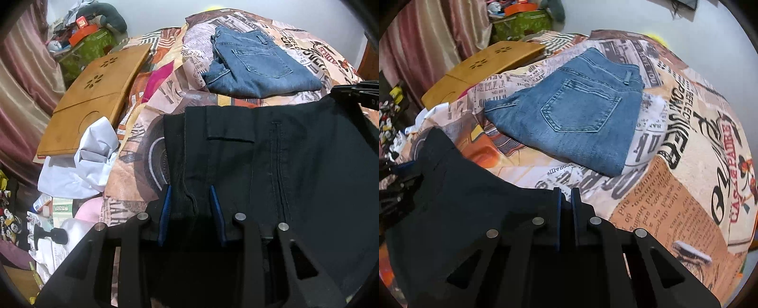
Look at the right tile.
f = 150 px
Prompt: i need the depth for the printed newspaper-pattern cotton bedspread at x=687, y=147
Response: around 15.0 cm

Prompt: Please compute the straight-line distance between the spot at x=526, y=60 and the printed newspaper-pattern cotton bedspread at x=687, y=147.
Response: around 56.8 cm

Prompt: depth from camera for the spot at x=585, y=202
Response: around 12.8 cm

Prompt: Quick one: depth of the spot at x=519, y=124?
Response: around 21.8 cm

